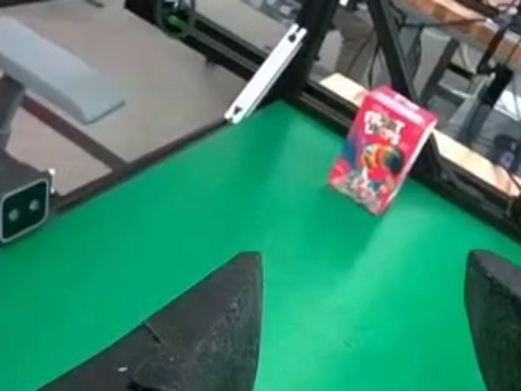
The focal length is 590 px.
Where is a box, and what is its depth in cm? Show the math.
Position in the image: (391, 130)
Opposite edges: (350, 195), (407, 100)
Size in pixels = sqrt((407 - 350)^2 + (195 - 100)^2) = 111 px
Real size ≈ 12.6 cm
Depth = focal length * real size / size in pixels = 590 * 12.6 / 111 = 67.0 cm
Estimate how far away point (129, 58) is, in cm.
259.2
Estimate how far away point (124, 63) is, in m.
2.531
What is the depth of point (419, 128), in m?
0.602
